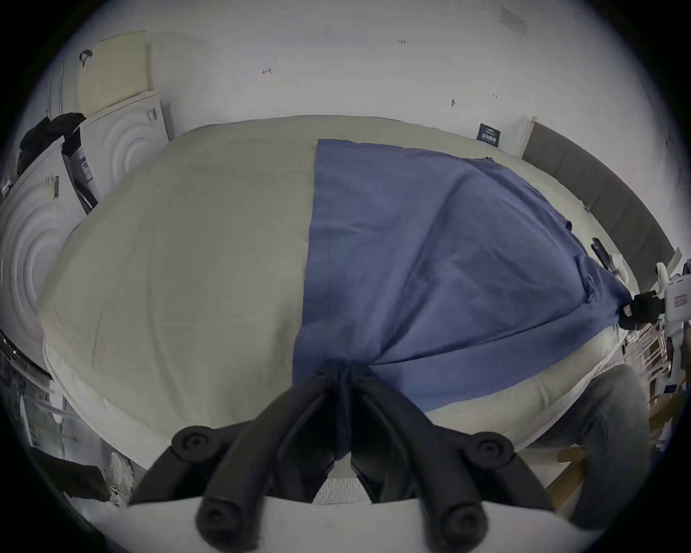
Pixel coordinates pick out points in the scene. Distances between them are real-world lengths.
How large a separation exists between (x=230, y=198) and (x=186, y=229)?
0.071m

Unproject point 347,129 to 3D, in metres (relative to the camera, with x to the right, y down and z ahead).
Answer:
(0.005, -0.440, 0.508)

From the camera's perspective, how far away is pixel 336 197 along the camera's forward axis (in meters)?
0.234

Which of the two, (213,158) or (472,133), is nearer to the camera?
(213,158)

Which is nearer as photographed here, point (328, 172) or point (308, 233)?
point (308, 233)

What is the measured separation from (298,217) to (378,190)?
11.4cm

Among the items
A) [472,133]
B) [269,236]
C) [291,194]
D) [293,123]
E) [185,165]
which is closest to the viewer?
[269,236]

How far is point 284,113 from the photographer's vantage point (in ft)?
2.616

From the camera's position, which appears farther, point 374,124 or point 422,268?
point 374,124

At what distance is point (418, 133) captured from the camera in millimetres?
613

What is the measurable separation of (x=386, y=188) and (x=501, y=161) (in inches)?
28.75

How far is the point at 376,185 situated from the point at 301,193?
0.334 feet

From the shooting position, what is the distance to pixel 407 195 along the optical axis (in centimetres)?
24.8

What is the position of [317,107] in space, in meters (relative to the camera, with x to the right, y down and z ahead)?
(-0.145, -0.858, 0.789)

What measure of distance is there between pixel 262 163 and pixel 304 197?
6.02 inches

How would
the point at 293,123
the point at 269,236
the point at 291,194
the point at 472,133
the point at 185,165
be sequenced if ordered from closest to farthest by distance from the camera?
the point at 269,236 → the point at 291,194 → the point at 185,165 → the point at 293,123 → the point at 472,133

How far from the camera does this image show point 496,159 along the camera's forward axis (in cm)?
57.2

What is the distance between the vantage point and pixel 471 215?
238mm

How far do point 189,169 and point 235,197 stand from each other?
0.241 m

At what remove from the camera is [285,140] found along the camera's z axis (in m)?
0.391

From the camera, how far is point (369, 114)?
834 mm

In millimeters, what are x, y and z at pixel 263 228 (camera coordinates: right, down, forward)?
(-86, -51, 197)

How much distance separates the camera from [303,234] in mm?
194
